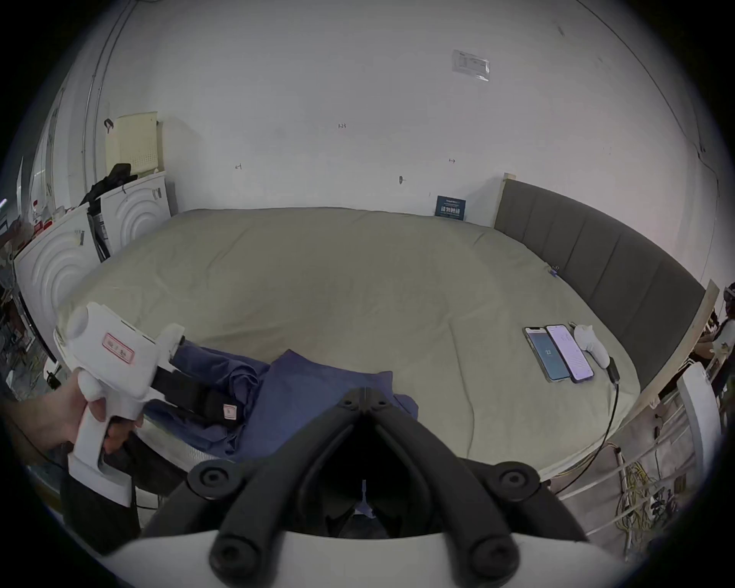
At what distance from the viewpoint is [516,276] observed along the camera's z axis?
1.850ft

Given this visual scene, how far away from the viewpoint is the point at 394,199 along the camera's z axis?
1.136m

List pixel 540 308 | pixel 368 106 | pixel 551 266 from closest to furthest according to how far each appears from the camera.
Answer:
pixel 540 308
pixel 551 266
pixel 368 106

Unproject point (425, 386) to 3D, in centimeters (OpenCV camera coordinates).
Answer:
(8.4, 13.4, 29.2)

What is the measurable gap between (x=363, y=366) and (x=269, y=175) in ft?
4.012

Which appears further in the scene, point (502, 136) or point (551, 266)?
point (502, 136)

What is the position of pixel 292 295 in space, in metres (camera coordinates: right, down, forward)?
(-0.156, 0.002, 0.437)

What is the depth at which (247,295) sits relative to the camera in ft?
1.385

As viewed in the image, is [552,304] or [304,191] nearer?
[552,304]

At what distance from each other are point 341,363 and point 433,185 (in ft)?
3.664

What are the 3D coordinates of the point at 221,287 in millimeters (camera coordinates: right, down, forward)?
(-338, -16, 434)

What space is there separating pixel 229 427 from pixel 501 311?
0.542 meters

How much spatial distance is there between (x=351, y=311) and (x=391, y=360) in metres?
0.130

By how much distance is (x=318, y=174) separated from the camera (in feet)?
3.490

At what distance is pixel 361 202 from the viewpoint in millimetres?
1152

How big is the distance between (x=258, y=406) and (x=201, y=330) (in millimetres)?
212

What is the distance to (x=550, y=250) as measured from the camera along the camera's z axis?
0.621 metres

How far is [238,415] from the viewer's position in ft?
0.656

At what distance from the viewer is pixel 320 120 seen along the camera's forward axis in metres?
0.892

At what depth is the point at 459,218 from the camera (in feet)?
3.835

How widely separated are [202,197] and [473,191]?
5.681 feet

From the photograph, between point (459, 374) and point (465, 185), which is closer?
point (459, 374)

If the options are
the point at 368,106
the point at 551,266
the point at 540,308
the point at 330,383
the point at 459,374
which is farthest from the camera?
the point at 368,106
